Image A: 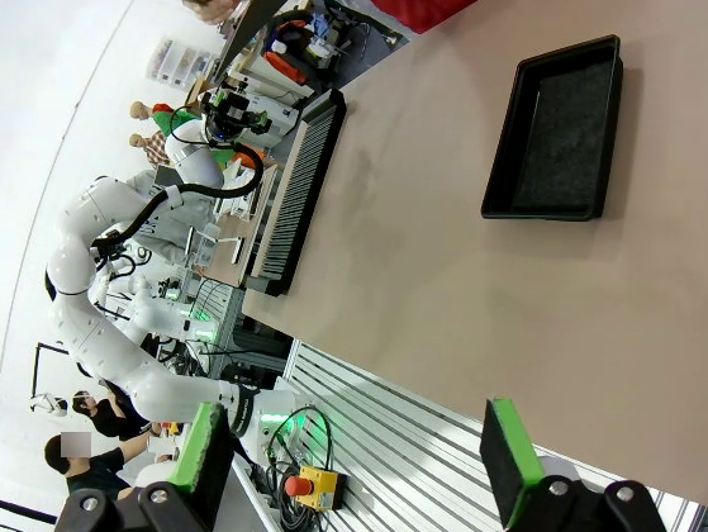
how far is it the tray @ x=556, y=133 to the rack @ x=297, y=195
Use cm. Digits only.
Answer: 70.0
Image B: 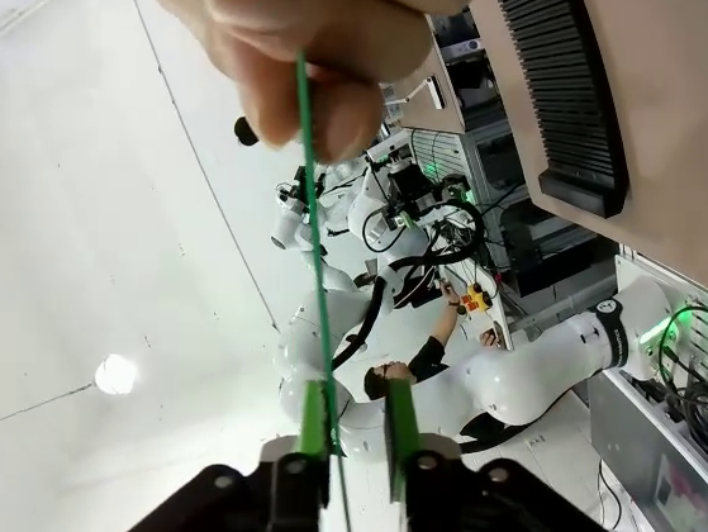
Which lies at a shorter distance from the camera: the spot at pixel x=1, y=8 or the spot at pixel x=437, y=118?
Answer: spot at pixel x=437, y=118
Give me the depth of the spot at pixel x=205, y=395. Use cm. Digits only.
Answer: 542.4
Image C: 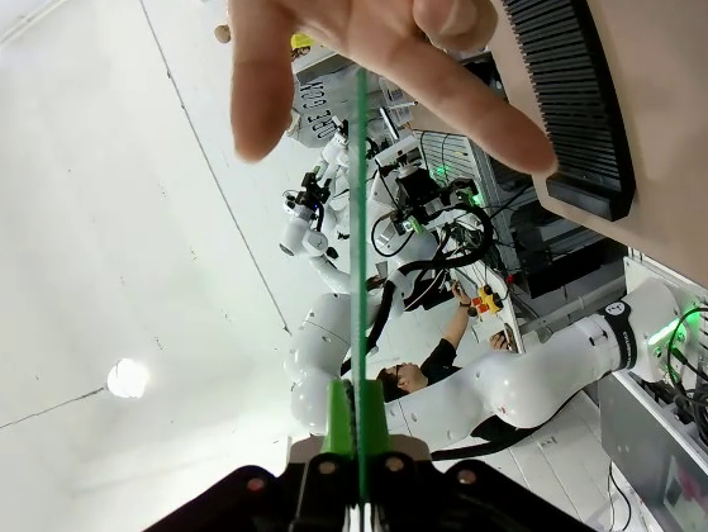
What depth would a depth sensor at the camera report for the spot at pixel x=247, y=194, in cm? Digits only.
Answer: 516.7
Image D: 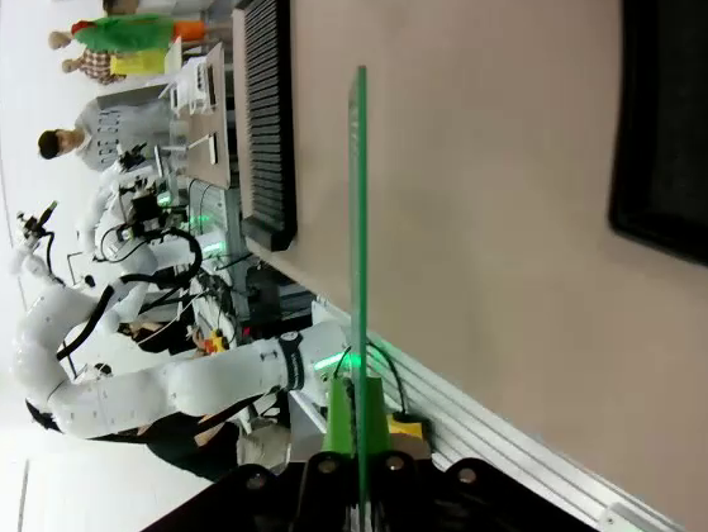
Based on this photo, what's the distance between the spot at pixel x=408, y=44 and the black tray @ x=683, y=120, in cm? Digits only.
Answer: 29.4
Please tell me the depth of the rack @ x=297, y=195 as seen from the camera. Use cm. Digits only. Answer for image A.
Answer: 102.6
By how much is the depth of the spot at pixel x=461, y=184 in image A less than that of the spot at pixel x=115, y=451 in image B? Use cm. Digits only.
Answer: 427.1
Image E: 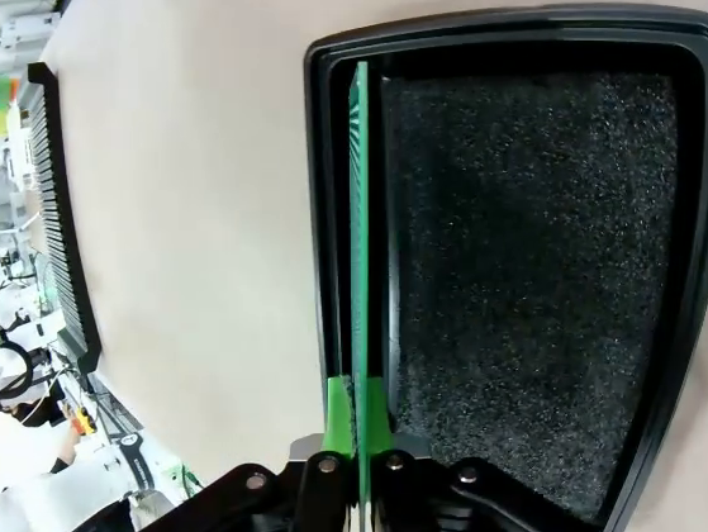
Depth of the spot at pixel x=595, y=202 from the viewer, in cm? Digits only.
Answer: 11.8
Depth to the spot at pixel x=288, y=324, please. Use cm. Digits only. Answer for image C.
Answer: 574.6
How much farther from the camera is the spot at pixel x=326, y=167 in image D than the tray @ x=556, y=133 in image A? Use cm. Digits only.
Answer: 22.3
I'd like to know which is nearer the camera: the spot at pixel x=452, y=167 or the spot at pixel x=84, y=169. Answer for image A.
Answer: spot at pixel x=452, y=167
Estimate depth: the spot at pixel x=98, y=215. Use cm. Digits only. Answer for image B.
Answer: 483.0
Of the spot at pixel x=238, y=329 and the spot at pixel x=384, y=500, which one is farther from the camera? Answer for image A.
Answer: spot at pixel x=238, y=329
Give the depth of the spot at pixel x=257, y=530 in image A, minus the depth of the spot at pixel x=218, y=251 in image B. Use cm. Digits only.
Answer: -436.8
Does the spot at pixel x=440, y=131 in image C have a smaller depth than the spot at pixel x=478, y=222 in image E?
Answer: No.
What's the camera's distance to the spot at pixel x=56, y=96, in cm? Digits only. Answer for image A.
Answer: 436.1
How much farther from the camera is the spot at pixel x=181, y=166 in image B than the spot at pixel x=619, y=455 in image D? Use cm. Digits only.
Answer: 462.0
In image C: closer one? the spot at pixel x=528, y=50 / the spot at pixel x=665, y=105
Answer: spot at pixel x=665, y=105
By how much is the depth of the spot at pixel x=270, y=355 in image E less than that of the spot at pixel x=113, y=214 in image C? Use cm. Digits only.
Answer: 463.0
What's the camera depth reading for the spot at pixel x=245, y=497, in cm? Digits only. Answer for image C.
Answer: 9.6
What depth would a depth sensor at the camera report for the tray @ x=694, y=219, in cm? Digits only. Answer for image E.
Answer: 8.9
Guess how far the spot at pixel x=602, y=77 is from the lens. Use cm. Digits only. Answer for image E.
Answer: 10.7
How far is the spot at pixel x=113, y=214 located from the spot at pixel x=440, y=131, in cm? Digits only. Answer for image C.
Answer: 437.3
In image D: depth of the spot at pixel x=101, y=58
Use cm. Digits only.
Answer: 407.0
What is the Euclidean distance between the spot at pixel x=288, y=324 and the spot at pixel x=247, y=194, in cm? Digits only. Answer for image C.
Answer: 173.2
